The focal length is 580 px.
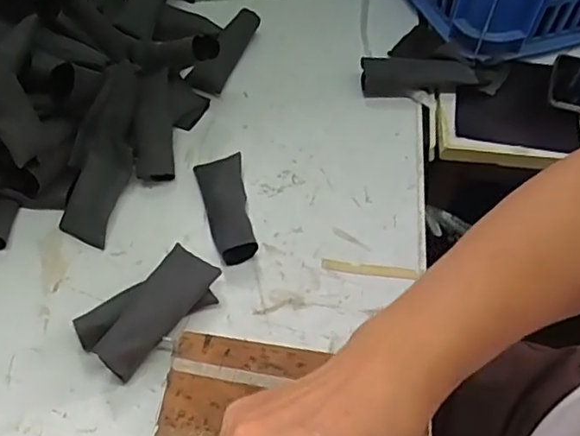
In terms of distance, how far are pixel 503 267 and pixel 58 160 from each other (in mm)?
366

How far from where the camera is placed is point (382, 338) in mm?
271

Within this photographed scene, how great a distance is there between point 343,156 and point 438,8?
8.15 inches

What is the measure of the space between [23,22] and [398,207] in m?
0.350

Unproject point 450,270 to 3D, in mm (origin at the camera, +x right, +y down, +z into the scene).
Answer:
(80, 27, 304)

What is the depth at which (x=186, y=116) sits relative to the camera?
55.1 cm

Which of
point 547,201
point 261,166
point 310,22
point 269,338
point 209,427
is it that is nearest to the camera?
point 547,201

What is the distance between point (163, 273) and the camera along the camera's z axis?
43.6 cm

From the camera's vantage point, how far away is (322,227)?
494 mm

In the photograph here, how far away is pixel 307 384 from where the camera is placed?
0.838ft

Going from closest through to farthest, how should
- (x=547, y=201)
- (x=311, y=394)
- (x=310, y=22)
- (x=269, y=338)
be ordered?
(x=311, y=394), (x=547, y=201), (x=269, y=338), (x=310, y=22)

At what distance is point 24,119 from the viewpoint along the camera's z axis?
449mm

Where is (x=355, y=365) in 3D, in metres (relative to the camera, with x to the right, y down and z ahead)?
(0.028, 0.065, 0.259)

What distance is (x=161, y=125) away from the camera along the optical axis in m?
0.533

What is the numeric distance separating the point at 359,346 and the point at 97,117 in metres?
0.333

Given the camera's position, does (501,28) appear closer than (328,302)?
No

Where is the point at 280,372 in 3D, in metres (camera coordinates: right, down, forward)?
(-0.007, 0.108, 0.407)

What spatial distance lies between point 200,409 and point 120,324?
8.2 centimetres

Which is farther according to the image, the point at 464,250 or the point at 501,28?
the point at 501,28

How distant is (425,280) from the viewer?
30.3cm

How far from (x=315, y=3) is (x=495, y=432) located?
0.465m

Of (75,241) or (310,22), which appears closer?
(75,241)

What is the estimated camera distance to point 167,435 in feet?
1.247
